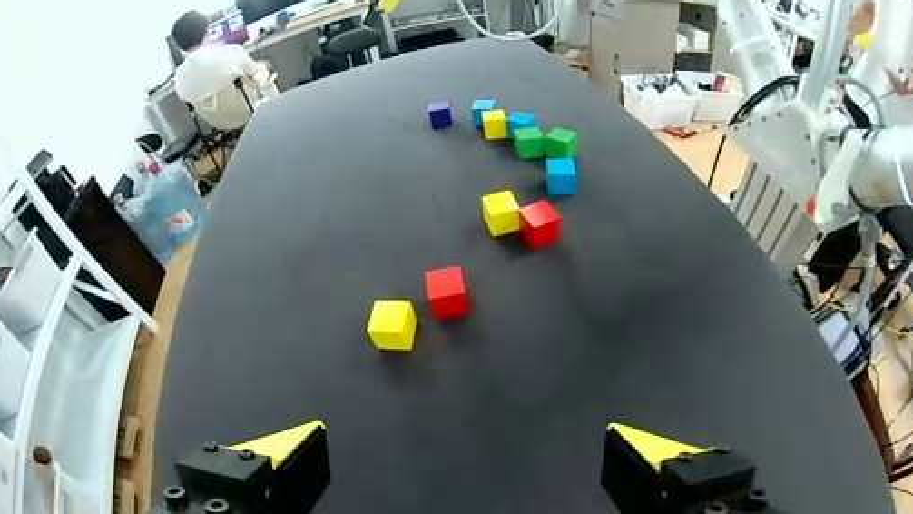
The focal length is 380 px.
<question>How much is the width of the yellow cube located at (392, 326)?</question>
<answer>3.8 cm</answer>
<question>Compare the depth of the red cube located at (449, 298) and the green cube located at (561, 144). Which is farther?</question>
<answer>the green cube</answer>
